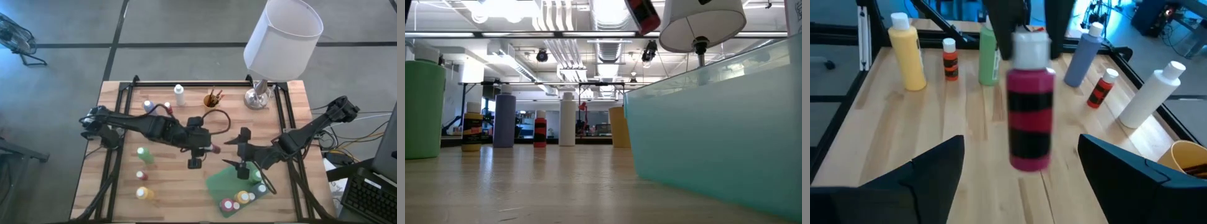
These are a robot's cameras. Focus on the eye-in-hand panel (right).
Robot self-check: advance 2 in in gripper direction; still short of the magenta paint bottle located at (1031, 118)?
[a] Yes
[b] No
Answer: [b] No
